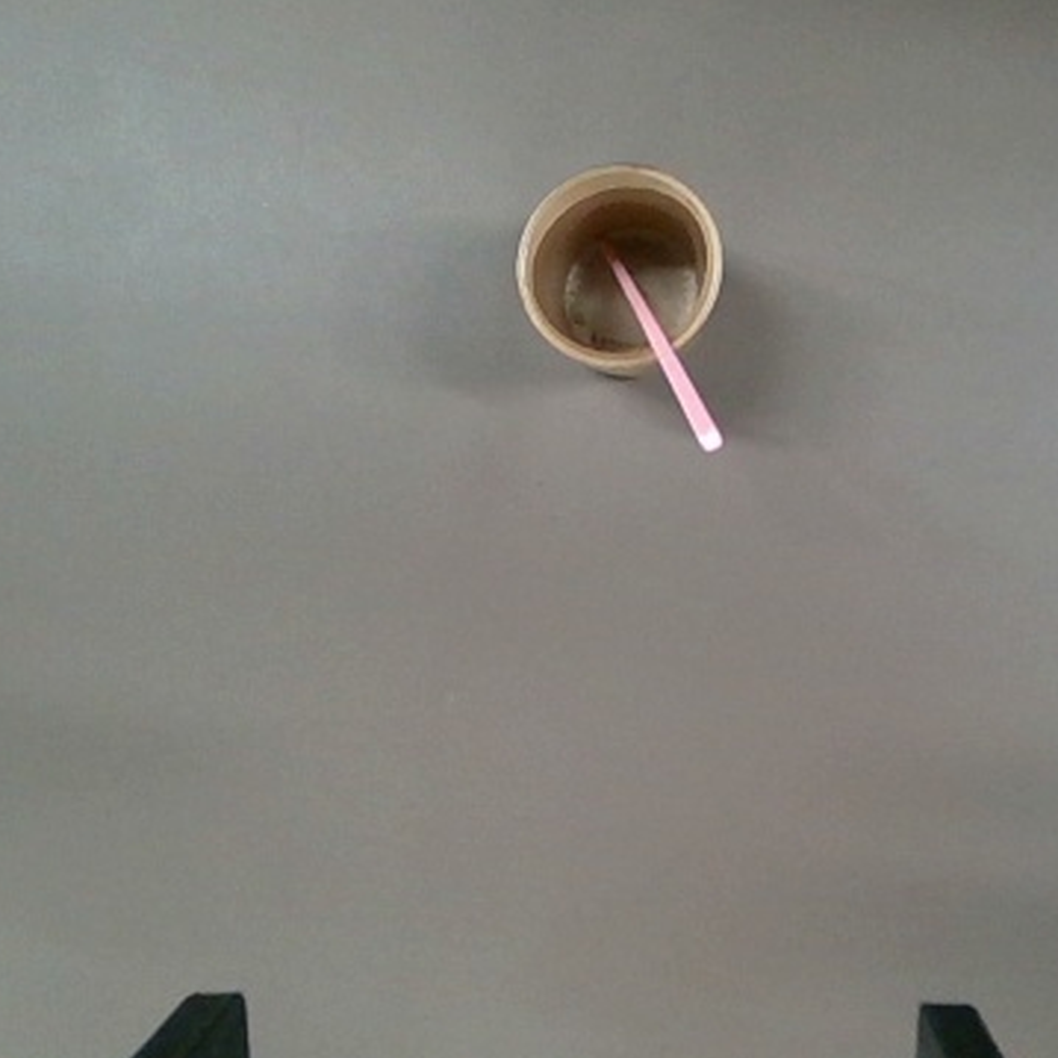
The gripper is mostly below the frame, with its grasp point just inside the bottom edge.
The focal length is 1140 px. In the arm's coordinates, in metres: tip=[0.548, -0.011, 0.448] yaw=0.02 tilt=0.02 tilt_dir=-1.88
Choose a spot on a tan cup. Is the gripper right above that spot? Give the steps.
Tan cup: at (623, 272)
Going straight down, the gripper lands at: (646, 605)
Offset right in the picture: about -0.008 m
Offset up in the picture: about 0.165 m
Picture right, in the arm's axes = (cos(yaw), sin(yaw)) = (cos(0.02), sin(0.02)) = (1.000, 0.020)
Picture up, in the arm's axes = (-sin(yaw), cos(yaw)) = (-0.020, 1.000)
Move = offset right * picture right + offset up * picture up = -0.008 * (1.000, 0.020) + 0.165 * (-0.020, 1.000) = (-0.011, 0.165) m
Goal = tip + move = (0.548, -0.011) + (-0.011, 0.165) = (0.537, 0.154) m
Distance to move = sqrt((-0.011)^2 + 0.165^2) = 0.165 m
Lined up (within 0.02 m)? 0.165 >= 0.02, so no
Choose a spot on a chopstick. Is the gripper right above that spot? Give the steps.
Chopstick: at (667, 361)
Going straight down, the gripper lands at: (646, 605)
Offset right in the picture: about 0.012 m
Offset up in the picture: about 0.119 m
Picture right, in the arm's axes = (cos(yaw), sin(yaw)) = (cos(0.02), sin(0.02)) = (1.000, 0.020)
Picture up, in the arm's axes = (-sin(yaw), cos(yaw)) = (-0.020, 1.000)
Move = offset right * picture right + offset up * picture up = 0.012 * (1.000, 0.020) + 0.119 * (-0.020, 1.000) = (0.010, 0.119) m
Goal = tip + move = (0.548, -0.011) + (0.010, 0.119) = (0.558, 0.108) m
Distance to move = sqrt(0.010^2 + 0.119^2) = 0.119 m
Lined up (within 0.02 m)? 0.119 >= 0.02, so no
